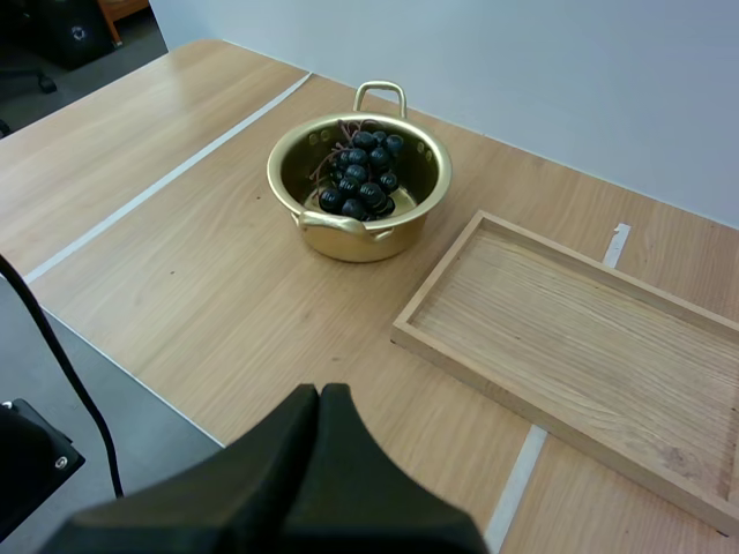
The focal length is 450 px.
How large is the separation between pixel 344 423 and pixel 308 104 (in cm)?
56.4

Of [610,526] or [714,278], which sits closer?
[610,526]

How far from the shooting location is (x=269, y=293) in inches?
15.83

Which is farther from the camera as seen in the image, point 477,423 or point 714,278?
point 714,278

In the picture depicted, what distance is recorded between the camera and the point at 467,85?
51.8cm

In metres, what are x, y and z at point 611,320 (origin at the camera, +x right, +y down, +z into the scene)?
(0.203, 0.033, 0.378)

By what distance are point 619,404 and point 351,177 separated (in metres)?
0.279

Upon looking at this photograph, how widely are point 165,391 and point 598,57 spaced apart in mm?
485

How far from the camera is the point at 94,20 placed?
1922 millimetres

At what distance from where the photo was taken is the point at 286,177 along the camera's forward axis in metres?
0.424

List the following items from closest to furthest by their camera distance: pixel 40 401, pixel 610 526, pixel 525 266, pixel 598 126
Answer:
pixel 610 526 → pixel 525 266 → pixel 598 126 → pixel 40 401

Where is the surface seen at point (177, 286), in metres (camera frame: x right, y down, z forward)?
(-0.177, 0.005, 0.405)

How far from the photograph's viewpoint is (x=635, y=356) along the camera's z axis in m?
0.358

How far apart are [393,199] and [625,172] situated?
0.260m

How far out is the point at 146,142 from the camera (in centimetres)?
53.4

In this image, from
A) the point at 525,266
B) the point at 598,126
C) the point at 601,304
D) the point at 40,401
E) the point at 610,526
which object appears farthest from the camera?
the point at 40,401

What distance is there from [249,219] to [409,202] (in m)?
0.163

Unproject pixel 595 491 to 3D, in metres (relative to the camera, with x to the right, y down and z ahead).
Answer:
(0.153, 0.144, 0.304)

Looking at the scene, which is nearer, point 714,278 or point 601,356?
point 601,356

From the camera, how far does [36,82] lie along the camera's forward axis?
188.0 cm

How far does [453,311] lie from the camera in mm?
382

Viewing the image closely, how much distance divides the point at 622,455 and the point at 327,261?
28.2 centimetres

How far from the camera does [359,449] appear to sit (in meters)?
0.081
